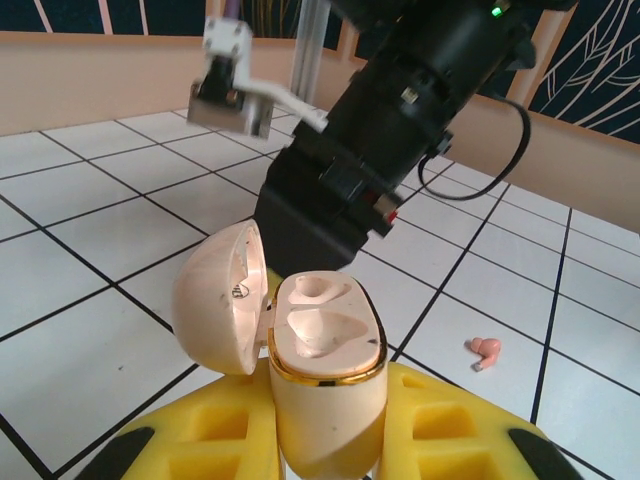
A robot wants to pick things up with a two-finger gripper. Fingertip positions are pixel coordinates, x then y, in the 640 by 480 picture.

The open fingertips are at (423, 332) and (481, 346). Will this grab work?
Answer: No

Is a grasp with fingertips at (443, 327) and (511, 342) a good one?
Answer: No

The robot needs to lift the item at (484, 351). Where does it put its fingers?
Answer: [[449, 347], [519, 356]]

